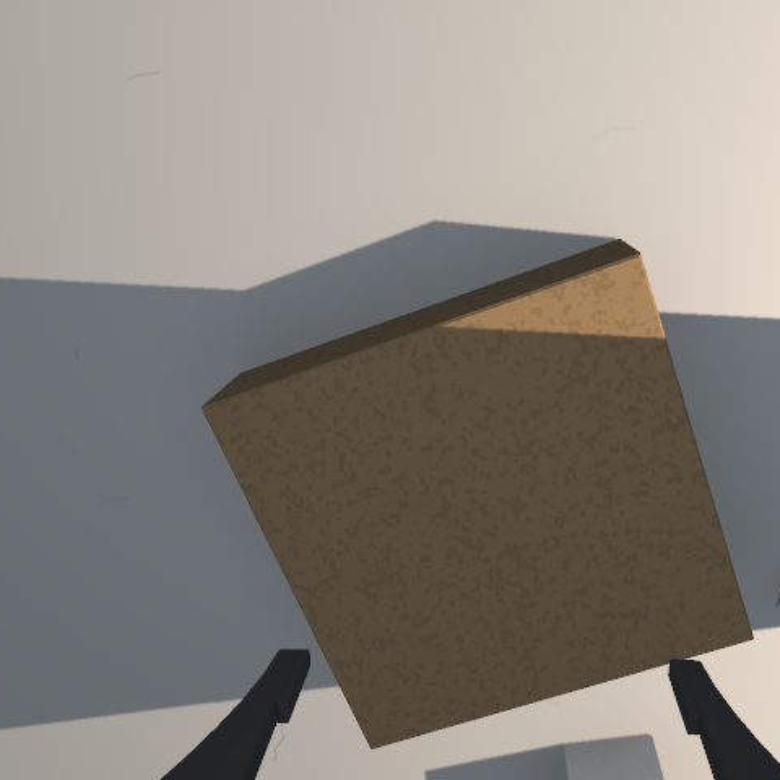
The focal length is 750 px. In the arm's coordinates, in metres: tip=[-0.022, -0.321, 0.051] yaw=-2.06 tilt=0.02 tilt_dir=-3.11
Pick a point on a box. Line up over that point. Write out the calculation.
Box: at (488, 498)
Going straight down, the gripper lands at: (490, 481)
Gap right in the picture ≈ -0.001 m
Gap up in the picture ≈ -0.006 m
Picture right, in the arm's axes = (cos(yaw), sin(yaw)) = (cos(-2.06), sin(-2.06)) = (-0.470, -0.883)
Picture up, in the arm's axes = (-sin(yaw), cos(yaw)) = (0.883, -0.470)
Move = gap right × picture right + gap up × picture up = -0.001 × (-0.470, -0.883) + (-0.006) × (0.883, -0.470) = (-0.005, 0.004) m
Goal = tip + move = (-0.022, -0.321) + (-0.005, 0.004) = (-0.027, -0.317) m
Length of the move = √((-0.005)² + 0.004²) = 0.006 m
Already lined up (within 0.02 m)? 0.006 < 0.02, so yes
